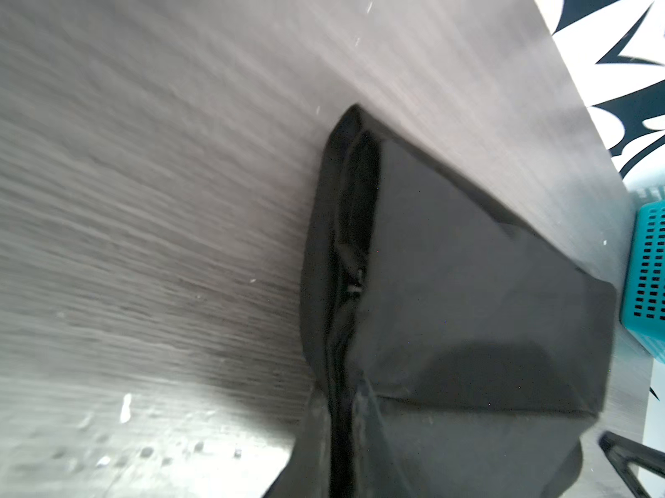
How far into the scene is point (213, 98), counting from the camera? Tell me briefly.
Answer: From the lens, point (213, 98) is about 0.117m away.
How far into the scene is point (247, 44), counting from the camera? Tell me briefly.
Answer: From the lens, point (247, 44) is about 0.123m away.
How far into the scene is point (320, 40), counting from the camera? Tell me briefly.
Answer: From the lens, point (320, 40) is about 0.142m away.
How far into the scene is point (84, 289), counting from the camera? Tell me briefly.
Answer: From the lens, point (84, 289) is about 0.099m away.
How far into the scene is point (599, 162), counting from the camera? Tell me briefly.
Answer: From the lens, point (599, 162) is about 0.368m away.
How far into the scene is point (615, 74), counting from the camera? Tell me briefly.
Answer: From the lens, point (615, 74) is about 0.321m away.
